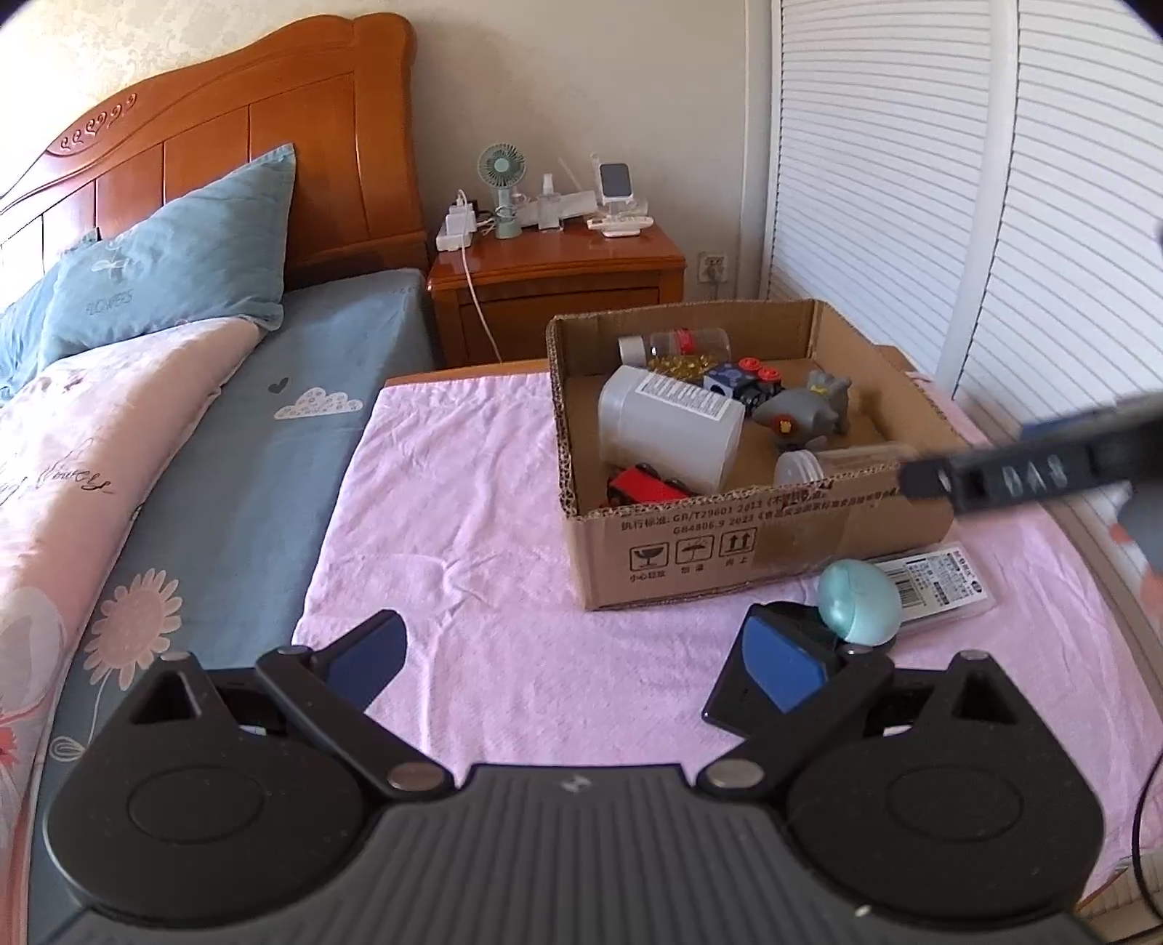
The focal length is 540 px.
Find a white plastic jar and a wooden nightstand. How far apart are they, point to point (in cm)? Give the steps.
White plastic jar: pixel (680, 428), depth ≈ 30.9 cm
Wooden nightstand: pixel (535, 277), depth ≈ 91.4 cm
Difference in the image plane ≈ 36.6 cm
Depth difference = 91.4 - 30.9 = 60.5 cm
Distance = √(difference in the image plane² + depth difference²) = √(36.6² + 60.5²) = 70.7 cm
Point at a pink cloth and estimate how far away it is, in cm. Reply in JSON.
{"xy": [445, 523], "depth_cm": 36.5}
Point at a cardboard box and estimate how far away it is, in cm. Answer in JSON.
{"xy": [753, 533], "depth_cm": 27.2}
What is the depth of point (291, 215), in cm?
93.1
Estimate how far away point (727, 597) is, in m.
0.30
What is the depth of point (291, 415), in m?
0.64
